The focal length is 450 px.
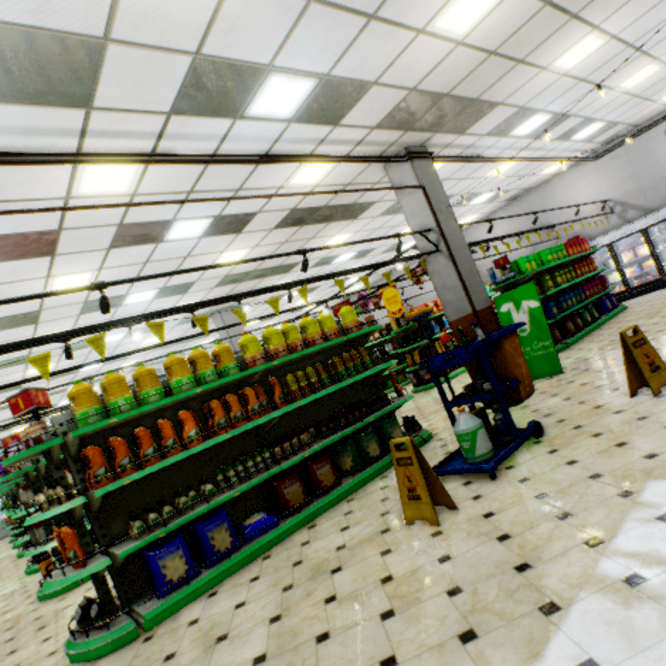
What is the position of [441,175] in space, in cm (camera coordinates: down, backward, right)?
(-389, -1140, 269)

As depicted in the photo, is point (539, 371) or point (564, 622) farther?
point (539, 371)

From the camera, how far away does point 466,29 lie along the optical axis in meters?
6.09

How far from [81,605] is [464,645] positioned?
381 cm

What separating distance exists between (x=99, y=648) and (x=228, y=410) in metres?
2.46

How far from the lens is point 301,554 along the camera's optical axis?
14.2 feet

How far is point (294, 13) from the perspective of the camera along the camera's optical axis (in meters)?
4.71

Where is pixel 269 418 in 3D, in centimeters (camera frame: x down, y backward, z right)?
(102, -529, -74)

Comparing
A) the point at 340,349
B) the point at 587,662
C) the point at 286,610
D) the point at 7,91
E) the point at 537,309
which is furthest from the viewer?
the point at 537,309

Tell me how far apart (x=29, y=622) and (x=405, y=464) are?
5577 mm

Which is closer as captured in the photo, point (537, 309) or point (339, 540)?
point (339, 540)

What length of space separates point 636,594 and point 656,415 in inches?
106

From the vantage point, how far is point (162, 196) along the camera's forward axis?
23.3 ft

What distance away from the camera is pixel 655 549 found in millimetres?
2379

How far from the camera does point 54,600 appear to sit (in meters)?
6.37

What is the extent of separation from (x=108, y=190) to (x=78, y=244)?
1.62 meters

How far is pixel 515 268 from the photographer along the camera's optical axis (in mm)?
10754

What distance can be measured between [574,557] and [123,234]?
25.5 feet

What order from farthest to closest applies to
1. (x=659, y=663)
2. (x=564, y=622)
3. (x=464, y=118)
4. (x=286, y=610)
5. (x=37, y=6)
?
(x=464, y=118)
(x=37, y=6)
(x=286, y=610)
(x=564, y=622)
(x=659, y=663)

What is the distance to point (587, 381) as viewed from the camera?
651 cm

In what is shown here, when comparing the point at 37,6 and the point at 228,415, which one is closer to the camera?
the point at 37,6

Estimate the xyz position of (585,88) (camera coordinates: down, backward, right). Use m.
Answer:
(-5.09, -9.70, 5.30)

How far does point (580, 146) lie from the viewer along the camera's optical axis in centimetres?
1404
